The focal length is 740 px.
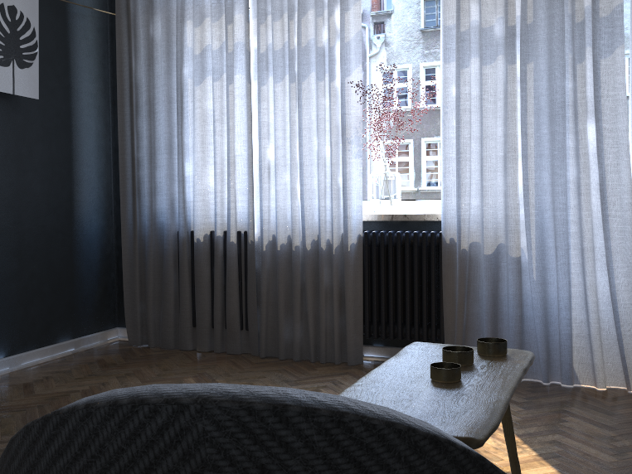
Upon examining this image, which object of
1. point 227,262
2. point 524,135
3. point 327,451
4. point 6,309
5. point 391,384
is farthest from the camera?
point 227,262

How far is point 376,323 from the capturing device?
408 centimetres

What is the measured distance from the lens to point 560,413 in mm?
3203

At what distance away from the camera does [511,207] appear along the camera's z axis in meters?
3.72

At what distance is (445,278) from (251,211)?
118 cm

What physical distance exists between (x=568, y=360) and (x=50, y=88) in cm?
324

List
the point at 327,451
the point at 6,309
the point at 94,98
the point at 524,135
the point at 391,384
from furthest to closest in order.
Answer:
the point at 94,98 → the point at 6,309 → the point at 524,135 → the point at 391,384 → the point at 327,451

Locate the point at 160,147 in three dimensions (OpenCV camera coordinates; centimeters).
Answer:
(-97, -56, 454)

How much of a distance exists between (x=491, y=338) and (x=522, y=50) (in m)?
2.23

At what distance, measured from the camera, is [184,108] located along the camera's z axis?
447 cm

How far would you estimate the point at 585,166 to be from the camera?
3564mm

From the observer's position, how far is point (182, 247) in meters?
4.48

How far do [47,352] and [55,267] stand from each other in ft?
1.67

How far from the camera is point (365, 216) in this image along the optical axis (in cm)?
418

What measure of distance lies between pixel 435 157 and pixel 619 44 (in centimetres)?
114

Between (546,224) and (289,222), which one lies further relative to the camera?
(289,222)

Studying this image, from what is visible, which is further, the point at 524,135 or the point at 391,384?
the point at 524,135

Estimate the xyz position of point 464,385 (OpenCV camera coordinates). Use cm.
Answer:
(30, 30, 151)

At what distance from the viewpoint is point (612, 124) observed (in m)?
3.53

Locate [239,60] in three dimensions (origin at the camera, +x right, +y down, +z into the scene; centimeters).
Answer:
(-45, -105, 432)

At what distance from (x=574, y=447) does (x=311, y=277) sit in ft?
5.83

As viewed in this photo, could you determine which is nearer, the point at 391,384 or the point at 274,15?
the point at 391,384

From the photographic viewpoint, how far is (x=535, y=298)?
3.69 m
